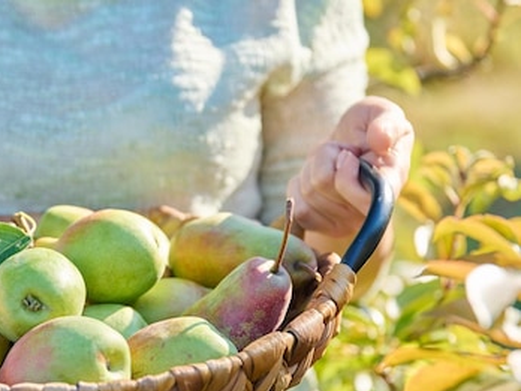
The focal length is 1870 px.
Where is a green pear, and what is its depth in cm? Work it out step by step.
Position in the image: (234, 247)
Opposite edges: (169, 244), (315, 255)
Size in pixels = √((315 - 169)² + (255 - 244)²) = 146 px
True size ≈ 10.4 cm
Depth = focal length · true size / size in pixels = 1870 · 10.4 / 146 = 133.2 cm
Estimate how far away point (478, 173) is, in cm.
166.6
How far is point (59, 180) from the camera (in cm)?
148.9
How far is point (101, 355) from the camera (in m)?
1.181
